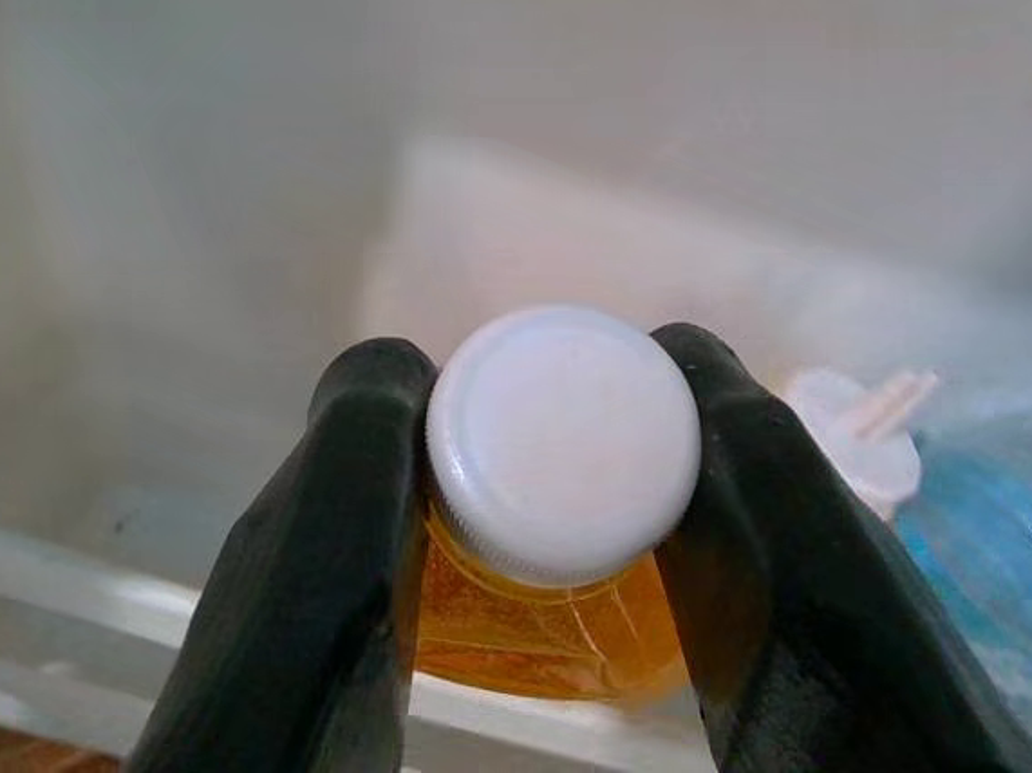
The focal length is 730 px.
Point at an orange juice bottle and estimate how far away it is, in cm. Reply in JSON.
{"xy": [561, 416], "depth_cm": 7.4}
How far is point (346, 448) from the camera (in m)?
0.068
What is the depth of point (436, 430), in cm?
7.3
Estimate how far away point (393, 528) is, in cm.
6.3
